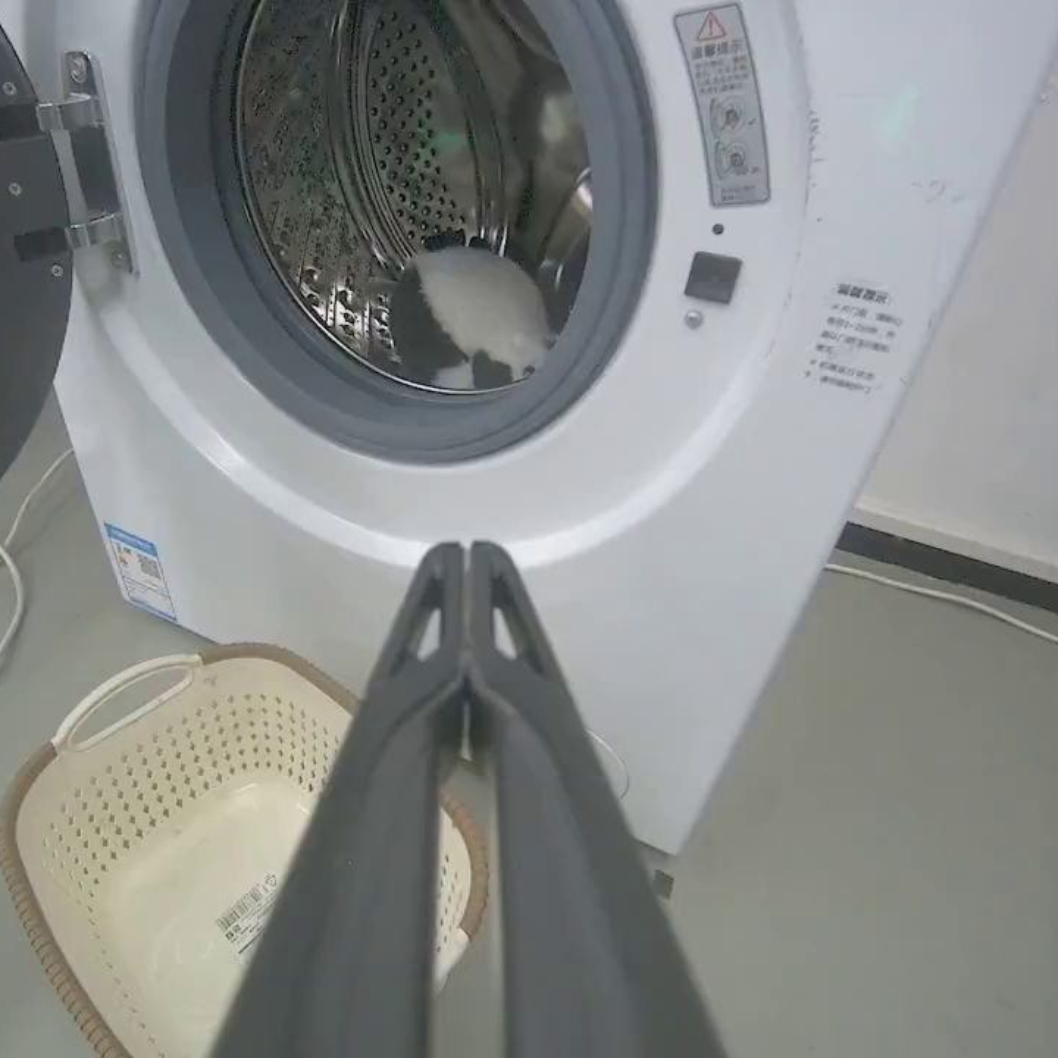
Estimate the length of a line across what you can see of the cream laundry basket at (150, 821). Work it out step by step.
True span ≈ 25.7 cm
Endpoints: (71, 1013), (224, 646)
Span in the image = √((224 − 71)² + (1013 − 646)²) = 398 px
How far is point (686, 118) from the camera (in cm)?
31.8
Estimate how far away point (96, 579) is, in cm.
86.1
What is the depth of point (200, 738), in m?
0.599
